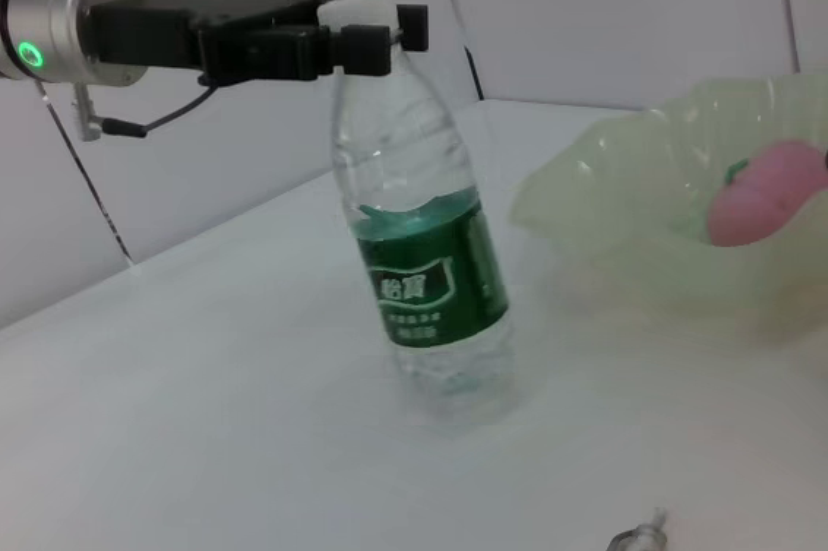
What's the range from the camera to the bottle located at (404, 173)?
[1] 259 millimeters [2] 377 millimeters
2
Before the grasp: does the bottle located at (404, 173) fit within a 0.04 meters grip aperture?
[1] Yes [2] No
2
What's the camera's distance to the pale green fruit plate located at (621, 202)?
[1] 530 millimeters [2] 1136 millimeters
1
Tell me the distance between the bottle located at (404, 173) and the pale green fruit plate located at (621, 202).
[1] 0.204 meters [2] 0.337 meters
1
